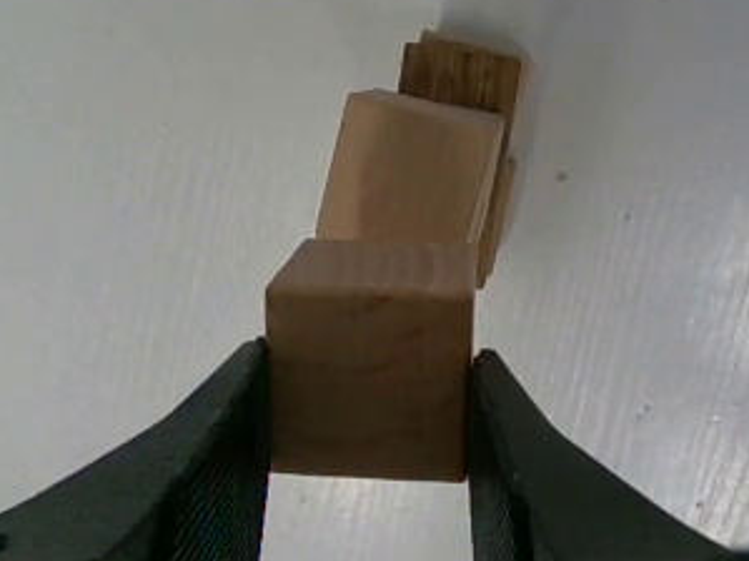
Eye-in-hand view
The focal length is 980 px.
Width across the wood block located at 371,319, please. Give it in centimeters. Roughly 2.8 centimeters
camera to the wood block located at 371,319 distance pls
Give it in centimeters. Roughly 14.0 centimeters
